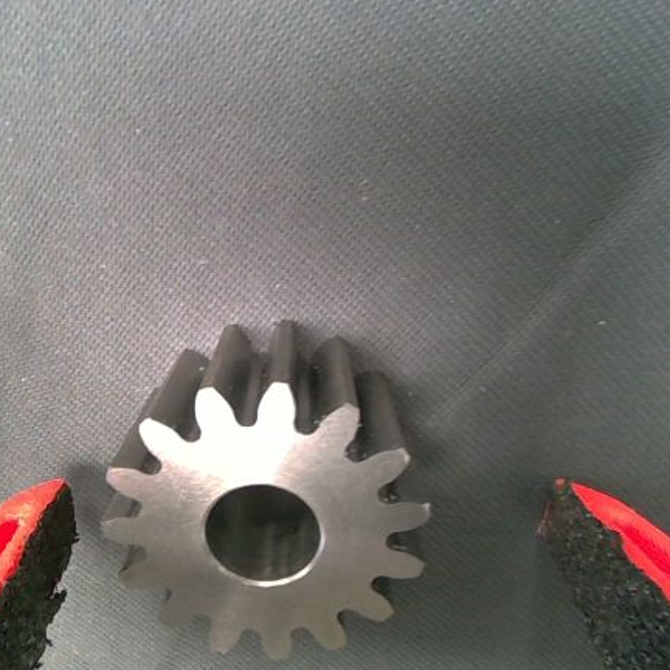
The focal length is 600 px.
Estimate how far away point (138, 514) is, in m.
0.07
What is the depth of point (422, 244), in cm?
8.3
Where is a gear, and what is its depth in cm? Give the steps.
Pixel: (221, 484)
Edge pixels: (143, 415), (411, 576)
Size in the image = √((411 - 143)² + (576 - 415)²) = 313 px
Physical size ≈ 4.0 cm
Distance from the camera = focal length × physical size / size in the image = 600 × 4.0 / 313 = 7.7 cm
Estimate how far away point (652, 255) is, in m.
0.08
